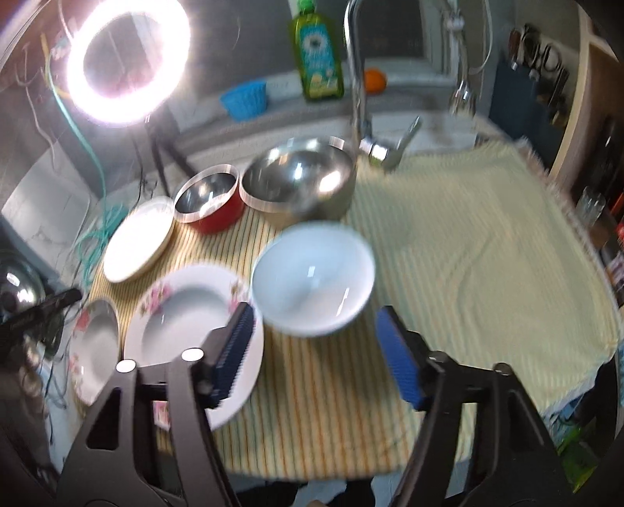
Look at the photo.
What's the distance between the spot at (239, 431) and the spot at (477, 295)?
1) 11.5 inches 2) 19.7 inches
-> 1
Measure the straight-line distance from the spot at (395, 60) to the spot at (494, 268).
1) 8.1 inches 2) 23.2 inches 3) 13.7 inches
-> 2
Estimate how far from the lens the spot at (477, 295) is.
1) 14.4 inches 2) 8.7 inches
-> 2
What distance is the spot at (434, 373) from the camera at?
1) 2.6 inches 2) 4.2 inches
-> 1
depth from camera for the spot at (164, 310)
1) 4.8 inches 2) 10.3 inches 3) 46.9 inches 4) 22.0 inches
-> 2
